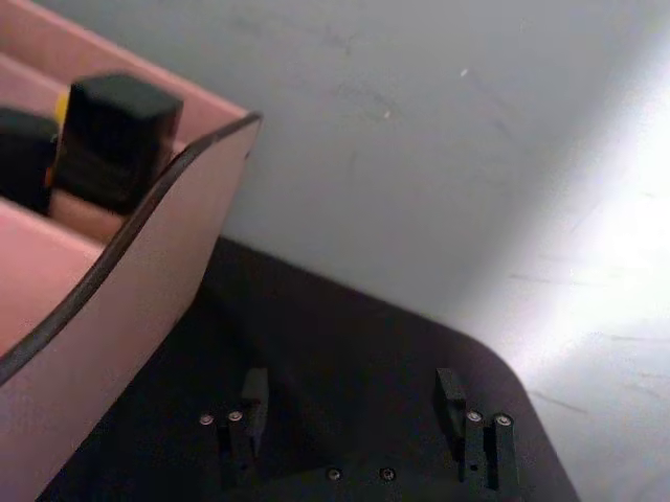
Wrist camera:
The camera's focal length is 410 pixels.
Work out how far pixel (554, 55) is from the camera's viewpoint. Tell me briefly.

Pixel (554, 55) sits 29.2 centimeters from the camera.

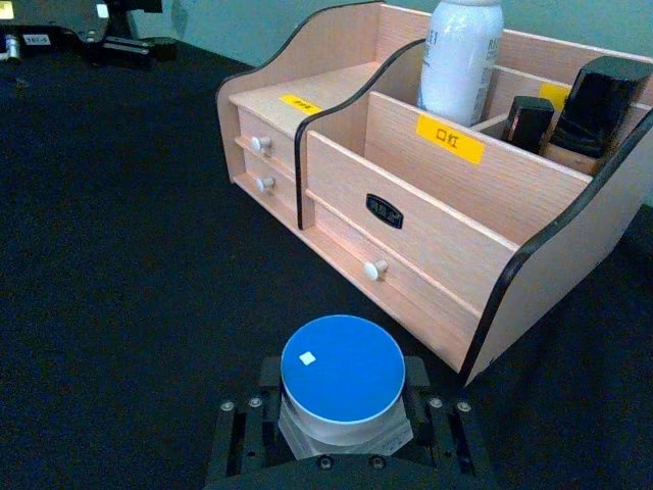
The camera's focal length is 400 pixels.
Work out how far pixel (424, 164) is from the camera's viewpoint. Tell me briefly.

Pixel (424, 164) sits 27.4 centimeters from the camera.

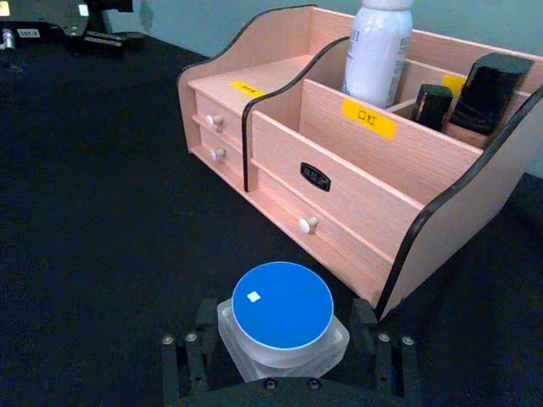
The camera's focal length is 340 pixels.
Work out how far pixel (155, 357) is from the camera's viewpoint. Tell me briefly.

Pixel (155, 357) sits 21.1 centimeters from the camera.

